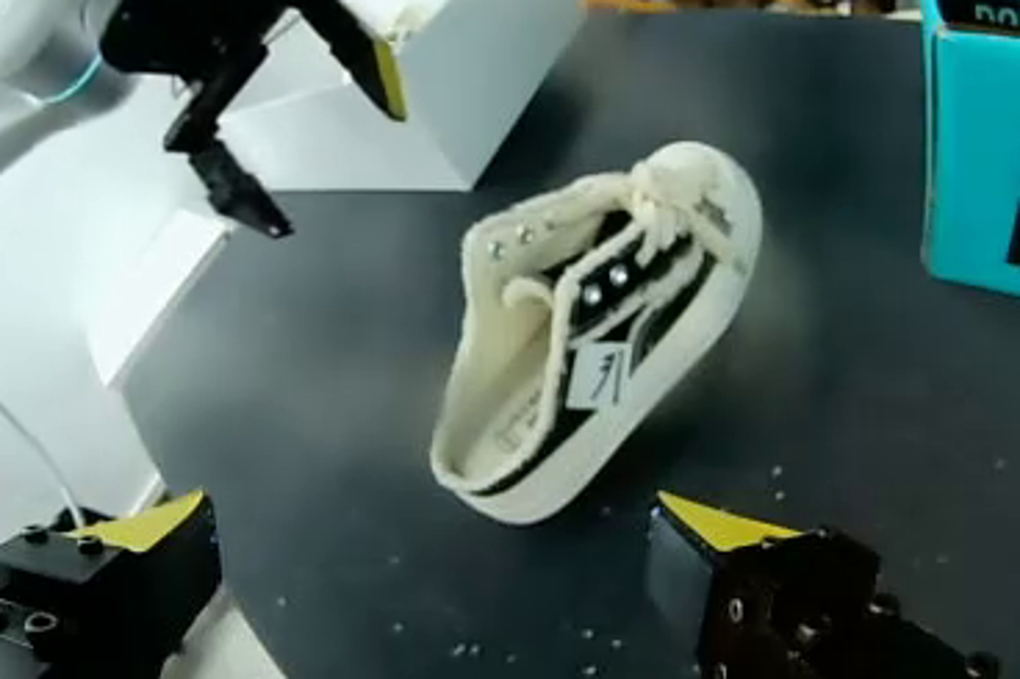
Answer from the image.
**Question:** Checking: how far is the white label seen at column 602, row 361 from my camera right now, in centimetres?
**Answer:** About 27.7 cm

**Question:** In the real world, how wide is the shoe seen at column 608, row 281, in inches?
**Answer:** About 5.2 in

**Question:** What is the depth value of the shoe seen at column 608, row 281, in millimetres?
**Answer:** About 267 mm

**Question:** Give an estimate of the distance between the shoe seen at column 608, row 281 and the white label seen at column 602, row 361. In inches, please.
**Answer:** About 1.6 in

